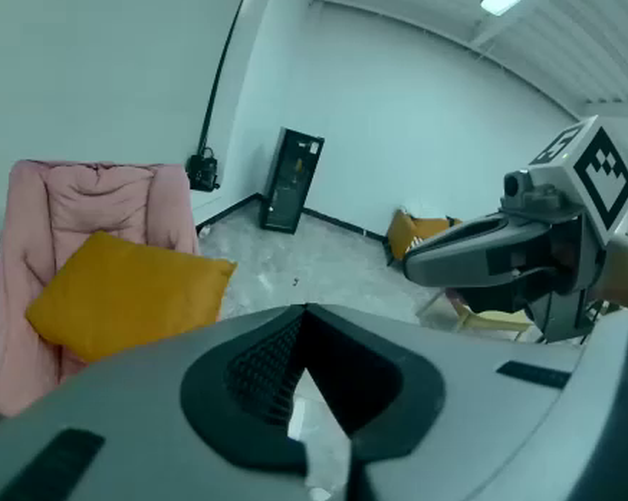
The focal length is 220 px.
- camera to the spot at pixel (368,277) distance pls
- 2.242m
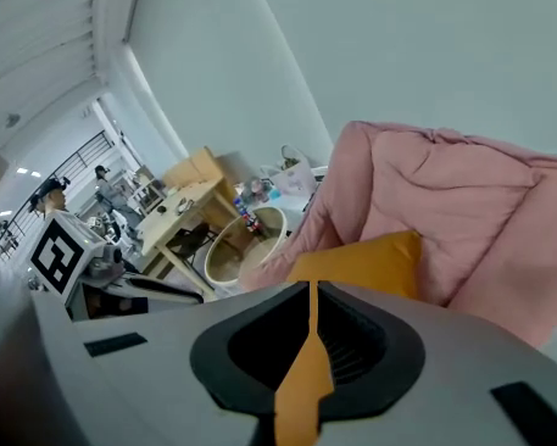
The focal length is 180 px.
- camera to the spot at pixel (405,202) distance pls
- 0.358m
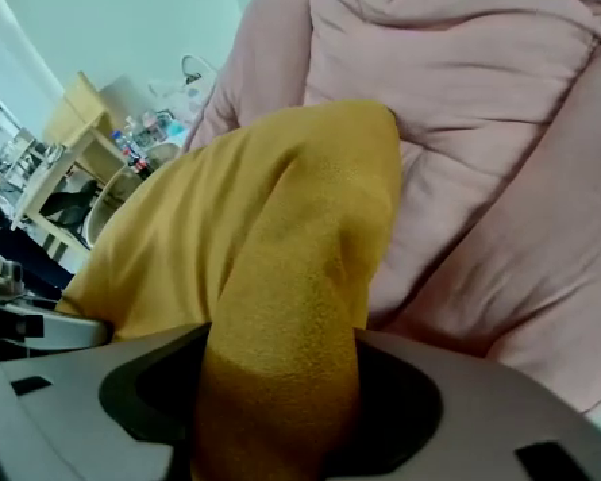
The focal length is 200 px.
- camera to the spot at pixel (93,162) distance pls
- 0.916m
